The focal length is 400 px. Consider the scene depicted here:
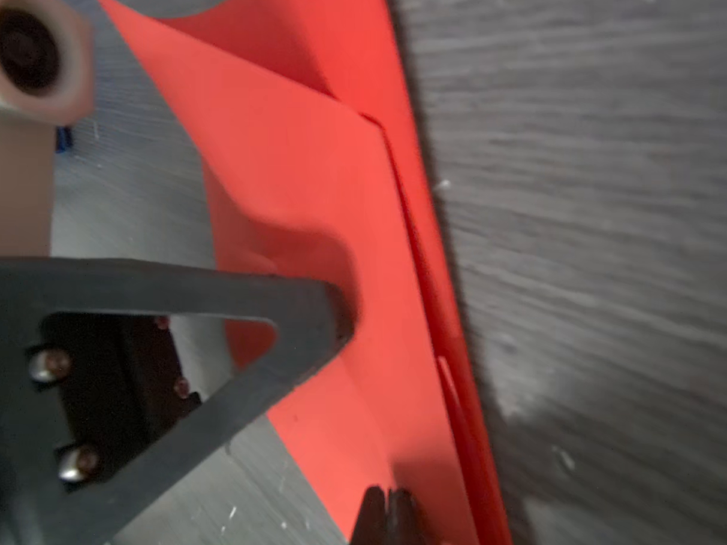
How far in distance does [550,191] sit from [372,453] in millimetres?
75

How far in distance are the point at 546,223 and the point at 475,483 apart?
0.053m

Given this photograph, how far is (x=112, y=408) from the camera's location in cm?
10.7

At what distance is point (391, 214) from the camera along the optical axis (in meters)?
0.086

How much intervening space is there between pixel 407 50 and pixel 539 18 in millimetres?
26

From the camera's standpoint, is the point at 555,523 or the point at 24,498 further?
the point at 24,498

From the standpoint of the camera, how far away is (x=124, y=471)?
0.093 m

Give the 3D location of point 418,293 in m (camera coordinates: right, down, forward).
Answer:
(0.012, 0.004, 0.086)

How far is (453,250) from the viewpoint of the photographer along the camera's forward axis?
80 mm

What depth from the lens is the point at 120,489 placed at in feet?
0.305

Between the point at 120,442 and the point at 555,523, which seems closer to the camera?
the point at 555,523

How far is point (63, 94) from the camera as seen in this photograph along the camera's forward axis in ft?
0.402

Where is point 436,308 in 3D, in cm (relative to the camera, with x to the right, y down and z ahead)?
(1.6, 0.7, 8.4)

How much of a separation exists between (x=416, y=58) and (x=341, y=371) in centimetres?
7.3

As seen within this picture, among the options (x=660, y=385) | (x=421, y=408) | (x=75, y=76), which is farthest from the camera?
(x=75, y=76)

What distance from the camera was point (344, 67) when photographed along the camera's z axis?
88 mm

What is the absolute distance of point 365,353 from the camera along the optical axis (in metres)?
0.101

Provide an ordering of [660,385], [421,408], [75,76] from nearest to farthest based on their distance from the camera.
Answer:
[660,385] < [421,408] < [75,76]

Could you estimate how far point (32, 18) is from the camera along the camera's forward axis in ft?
0.367

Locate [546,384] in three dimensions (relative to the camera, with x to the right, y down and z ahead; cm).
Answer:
(3.3, 1.9, 6.9)

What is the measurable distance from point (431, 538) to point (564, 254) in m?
0.069

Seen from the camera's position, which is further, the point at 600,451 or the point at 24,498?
the point at 24,498

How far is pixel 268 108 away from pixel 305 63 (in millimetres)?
14
